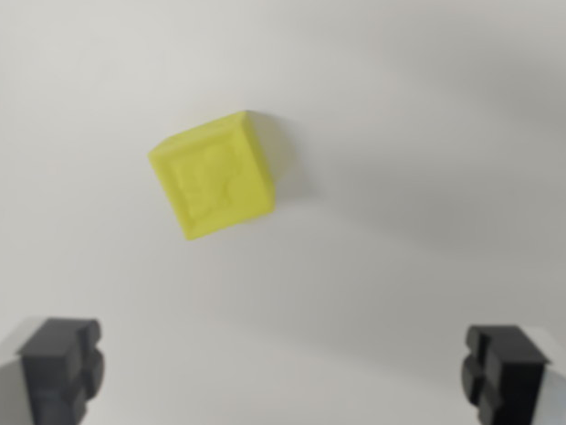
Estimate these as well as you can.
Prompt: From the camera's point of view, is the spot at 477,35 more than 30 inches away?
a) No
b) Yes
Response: a)

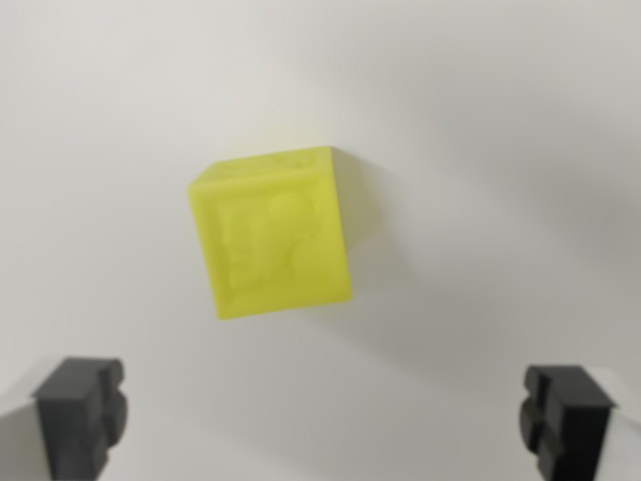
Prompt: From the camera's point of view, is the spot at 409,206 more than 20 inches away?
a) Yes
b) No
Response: b)

